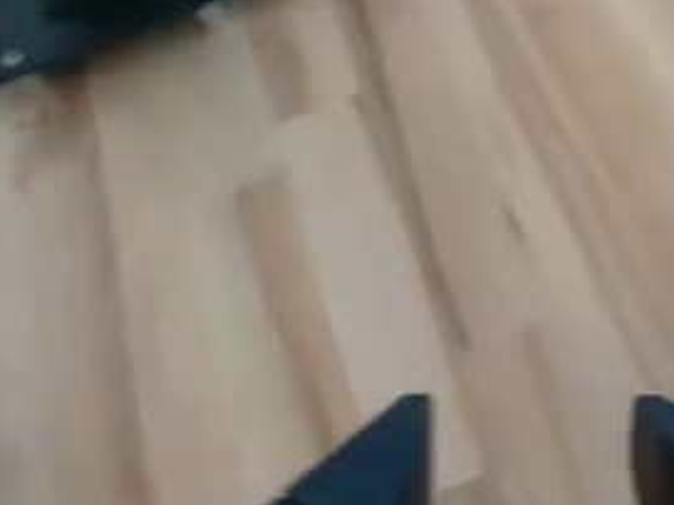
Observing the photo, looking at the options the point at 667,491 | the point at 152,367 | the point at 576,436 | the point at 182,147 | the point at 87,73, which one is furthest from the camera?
the point at 87,73

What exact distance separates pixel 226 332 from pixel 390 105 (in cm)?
13.9

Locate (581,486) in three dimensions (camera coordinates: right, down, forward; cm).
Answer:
(9.3, 8.9, 29.1)

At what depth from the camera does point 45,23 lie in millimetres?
472

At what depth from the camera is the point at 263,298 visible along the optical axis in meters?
0.374

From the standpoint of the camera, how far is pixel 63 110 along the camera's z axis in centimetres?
47.0

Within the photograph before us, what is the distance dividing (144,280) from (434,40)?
189mm

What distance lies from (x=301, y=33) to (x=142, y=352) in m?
0.192

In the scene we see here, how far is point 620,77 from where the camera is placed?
37.6 centimetres

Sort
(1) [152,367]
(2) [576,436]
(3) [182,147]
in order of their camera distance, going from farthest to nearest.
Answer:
(3) [182,147] → (1) [152,367] → (2) [576,436]

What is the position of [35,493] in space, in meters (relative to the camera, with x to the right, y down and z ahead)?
(-0.126, 0.103, 0.360)

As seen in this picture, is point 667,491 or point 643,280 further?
point 643,280

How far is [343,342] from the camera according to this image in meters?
0.351

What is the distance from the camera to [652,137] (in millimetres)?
355

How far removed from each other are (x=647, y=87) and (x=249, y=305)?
0.702ft

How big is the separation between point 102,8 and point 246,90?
96mm

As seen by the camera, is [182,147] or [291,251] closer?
[291,251]

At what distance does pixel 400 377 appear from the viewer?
33.5cm

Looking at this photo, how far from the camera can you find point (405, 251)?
364mm

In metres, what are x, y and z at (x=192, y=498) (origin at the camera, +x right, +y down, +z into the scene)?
(-0.058, 0.101, 0.337)

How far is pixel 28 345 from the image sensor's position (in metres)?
0.399

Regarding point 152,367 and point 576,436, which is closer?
point 576,436

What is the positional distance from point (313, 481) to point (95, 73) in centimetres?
43.7
